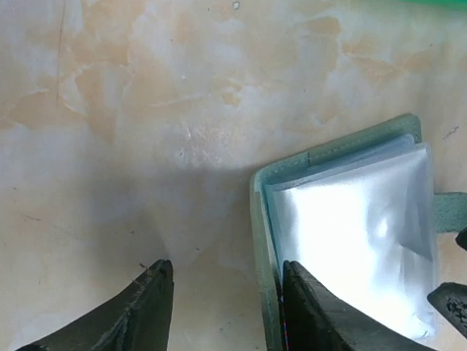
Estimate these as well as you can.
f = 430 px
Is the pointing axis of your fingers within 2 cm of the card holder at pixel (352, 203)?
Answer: No
